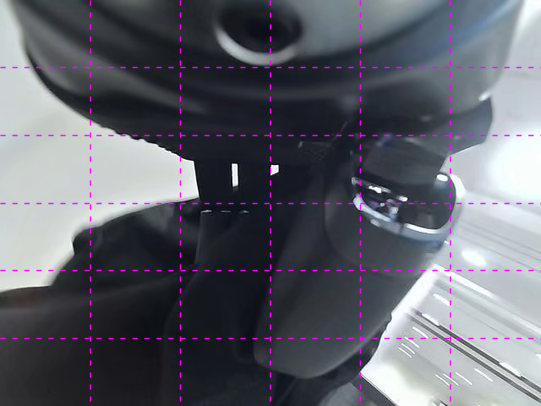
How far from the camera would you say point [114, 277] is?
The depth is 12.8 cm.

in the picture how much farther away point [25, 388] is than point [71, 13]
3.4 cm more distance.

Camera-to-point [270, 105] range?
5.2 cm.

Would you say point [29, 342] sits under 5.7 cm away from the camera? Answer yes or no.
no

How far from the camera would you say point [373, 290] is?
The camera is 6.1 cm from point [373, 290].

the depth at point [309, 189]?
Somewhere near 6.3 cm.

